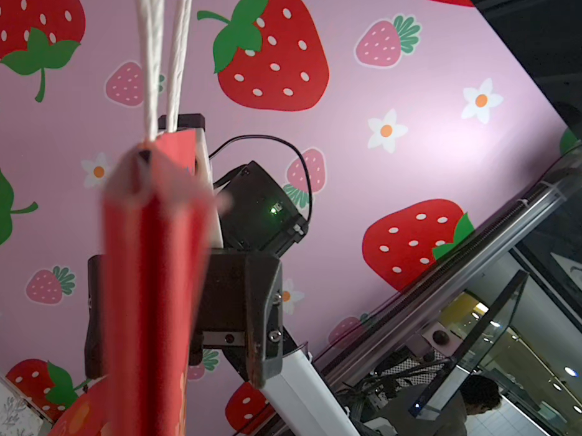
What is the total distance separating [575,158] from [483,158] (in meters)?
0.109

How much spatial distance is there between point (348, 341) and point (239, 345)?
1.702 ft

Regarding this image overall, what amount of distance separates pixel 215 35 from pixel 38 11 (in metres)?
0.277

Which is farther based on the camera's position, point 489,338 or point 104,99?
point 489,338

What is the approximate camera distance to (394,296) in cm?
77.2

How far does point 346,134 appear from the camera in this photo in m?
0.682

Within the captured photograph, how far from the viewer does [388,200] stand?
72.5 cm

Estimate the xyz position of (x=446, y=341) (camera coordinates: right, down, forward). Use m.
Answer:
(0.219, 0.176, 0.761)

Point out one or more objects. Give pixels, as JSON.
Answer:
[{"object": "bag", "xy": [149, 328]}]

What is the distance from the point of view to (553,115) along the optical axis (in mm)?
740

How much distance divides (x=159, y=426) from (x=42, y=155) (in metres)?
0.674

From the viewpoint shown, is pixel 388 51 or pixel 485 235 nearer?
pixel 388 51

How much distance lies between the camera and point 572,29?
2.421m

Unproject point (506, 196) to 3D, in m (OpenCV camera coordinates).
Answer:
(0.302, -0.033, 0.764)

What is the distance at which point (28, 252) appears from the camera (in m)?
0.622

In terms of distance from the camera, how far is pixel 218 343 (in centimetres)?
27.0

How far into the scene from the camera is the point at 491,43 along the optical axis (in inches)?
27.21

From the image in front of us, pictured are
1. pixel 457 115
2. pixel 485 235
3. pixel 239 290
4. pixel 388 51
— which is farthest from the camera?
pixel 485 235
